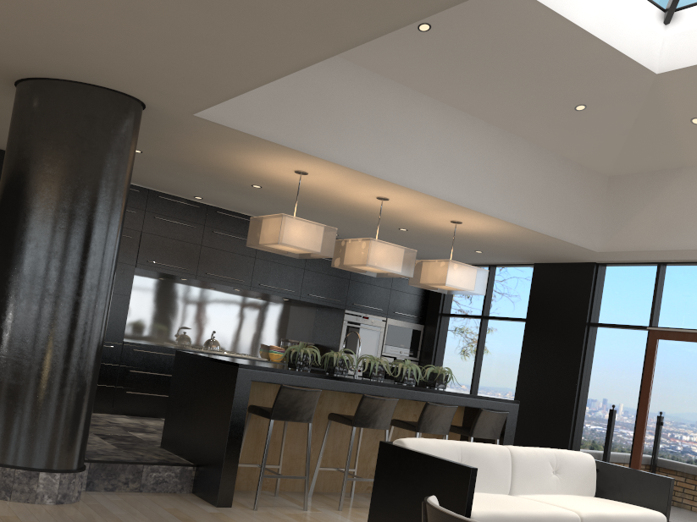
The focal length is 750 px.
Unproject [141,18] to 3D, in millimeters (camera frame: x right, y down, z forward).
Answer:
(-1019, -1191, 3807)

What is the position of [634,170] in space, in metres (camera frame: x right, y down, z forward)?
(2.92, -0.91, 7.77)

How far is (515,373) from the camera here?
30.4 feet

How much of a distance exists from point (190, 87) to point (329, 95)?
1.51 meters

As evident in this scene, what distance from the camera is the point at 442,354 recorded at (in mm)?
10390

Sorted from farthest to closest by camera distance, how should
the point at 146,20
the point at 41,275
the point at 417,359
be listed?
the point at 417,359 → the point at 41,275 → the point at 146,20

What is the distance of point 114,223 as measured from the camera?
16.5 feet

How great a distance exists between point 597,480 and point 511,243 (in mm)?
3247

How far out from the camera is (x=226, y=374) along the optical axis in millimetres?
5583

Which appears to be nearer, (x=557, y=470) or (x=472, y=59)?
(x=557, y=470)

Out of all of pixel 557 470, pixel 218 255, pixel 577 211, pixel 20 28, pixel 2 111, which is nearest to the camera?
pixel 20 28

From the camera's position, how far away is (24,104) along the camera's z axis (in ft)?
16.5

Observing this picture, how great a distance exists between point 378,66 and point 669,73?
237 centimetres

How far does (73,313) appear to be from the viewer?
15.8 feet

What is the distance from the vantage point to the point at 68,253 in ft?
15.9

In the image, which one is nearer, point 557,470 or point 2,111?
point 557,470

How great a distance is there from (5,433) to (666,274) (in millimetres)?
6511

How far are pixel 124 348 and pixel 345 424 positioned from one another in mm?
3169

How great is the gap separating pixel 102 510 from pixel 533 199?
485 cm

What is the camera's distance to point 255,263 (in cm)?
906

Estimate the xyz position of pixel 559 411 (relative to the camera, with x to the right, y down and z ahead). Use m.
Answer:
(2.43, 1.74, 8.51)

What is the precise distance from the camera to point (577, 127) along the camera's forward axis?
280 inches

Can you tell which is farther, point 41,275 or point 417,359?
point 417,359
